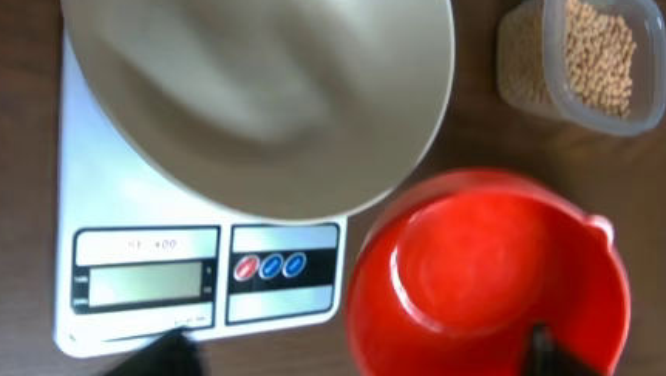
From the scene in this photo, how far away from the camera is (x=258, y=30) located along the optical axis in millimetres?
261

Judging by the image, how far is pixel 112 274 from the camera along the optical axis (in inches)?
9.50

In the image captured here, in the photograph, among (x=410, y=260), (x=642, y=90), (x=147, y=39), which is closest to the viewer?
(x=410, y=260)

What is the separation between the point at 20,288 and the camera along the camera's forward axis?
9.41 inches

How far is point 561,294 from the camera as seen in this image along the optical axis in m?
0.126

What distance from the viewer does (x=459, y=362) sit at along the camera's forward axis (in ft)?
0.431

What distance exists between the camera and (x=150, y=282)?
0.823ft

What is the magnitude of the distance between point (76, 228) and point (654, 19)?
18.14 inches

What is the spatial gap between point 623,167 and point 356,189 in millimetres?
421

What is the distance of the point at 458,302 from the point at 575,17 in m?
0.337

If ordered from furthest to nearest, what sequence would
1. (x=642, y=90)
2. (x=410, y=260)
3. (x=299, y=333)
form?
(x=642, y=90)
(x=299, y=333)
(x=410, y=260)

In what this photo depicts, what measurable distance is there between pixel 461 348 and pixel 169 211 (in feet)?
0.550

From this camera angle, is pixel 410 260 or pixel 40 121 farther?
pixel 40 121

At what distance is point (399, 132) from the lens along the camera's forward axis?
0.244 m

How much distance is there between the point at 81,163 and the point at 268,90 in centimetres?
9.4

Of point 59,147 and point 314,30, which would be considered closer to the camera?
point 59,147

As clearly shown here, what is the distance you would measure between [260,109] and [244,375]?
6.07 inches

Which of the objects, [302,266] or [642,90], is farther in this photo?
[642,90]

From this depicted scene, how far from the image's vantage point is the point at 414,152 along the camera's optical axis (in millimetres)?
231

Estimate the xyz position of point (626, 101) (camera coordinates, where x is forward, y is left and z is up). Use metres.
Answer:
(0.420, -0.256, 0.075)

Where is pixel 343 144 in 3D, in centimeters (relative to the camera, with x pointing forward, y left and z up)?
(25.9, -0.6, 2.2)

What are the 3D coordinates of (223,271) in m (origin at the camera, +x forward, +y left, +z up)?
(0.270, 0.057, -0.044)

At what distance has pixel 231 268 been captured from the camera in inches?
10.69
